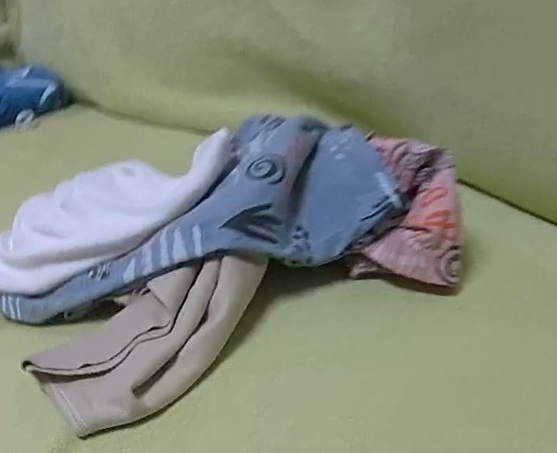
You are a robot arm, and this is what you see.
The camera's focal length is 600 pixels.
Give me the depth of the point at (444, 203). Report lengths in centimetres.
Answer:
about 46.0cm
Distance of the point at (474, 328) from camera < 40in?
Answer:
yes
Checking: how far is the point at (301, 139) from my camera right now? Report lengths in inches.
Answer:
about 20.3in
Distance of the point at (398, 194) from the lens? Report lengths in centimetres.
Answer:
about 46.5cm
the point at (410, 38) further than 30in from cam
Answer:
no
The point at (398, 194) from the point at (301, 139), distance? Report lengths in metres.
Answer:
about 0.101m
